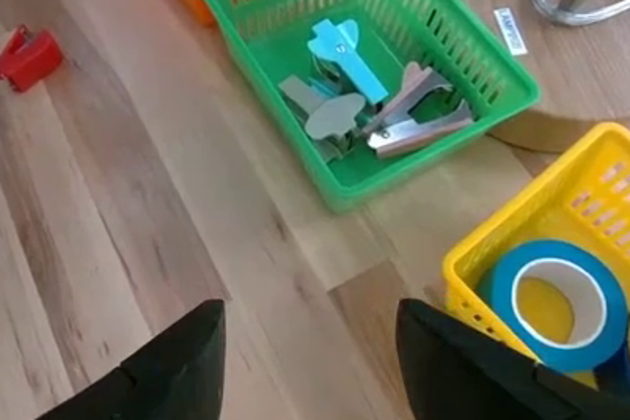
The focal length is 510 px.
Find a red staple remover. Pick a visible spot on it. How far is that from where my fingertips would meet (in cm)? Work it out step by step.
Where the fingertips would meet: pixel (321, 318), depth ≈ 10.9 cm
Red staple remover: pixel (32, 57), depth ≈ 30.2 cm
Forward = object depth − fingertip depth = 30.2 − 10.9 = 19.3 cm
Right of the fingertips ≈ -15.4 cm
Down from the fingertips ≈ -12.2 cm
Distance = √(forward² + right² + down²) = √(19.3² + (-15.4)² + (-12.2)²) = 27.5 cm
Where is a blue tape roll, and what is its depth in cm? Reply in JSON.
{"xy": [549, 260], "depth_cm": 23.8}
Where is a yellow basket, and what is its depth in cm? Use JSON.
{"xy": [615, 202], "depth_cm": 24.5}
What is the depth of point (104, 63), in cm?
31.8
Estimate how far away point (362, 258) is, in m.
0.267
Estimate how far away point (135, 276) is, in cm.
26.7
